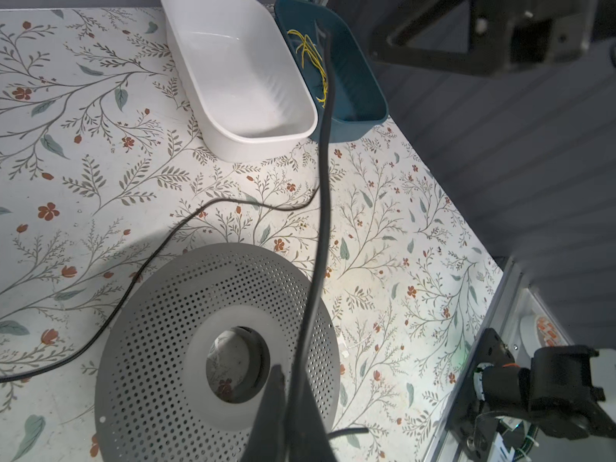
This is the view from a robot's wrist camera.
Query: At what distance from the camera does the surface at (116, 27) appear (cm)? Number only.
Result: 33.2
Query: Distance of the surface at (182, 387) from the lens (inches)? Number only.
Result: 7.3
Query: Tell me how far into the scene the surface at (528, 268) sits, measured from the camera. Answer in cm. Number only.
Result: 61.4
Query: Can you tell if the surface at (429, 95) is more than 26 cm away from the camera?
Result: Yes.
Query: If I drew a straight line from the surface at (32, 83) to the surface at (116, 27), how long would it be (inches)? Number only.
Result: 5.3
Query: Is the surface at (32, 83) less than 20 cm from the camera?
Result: No.
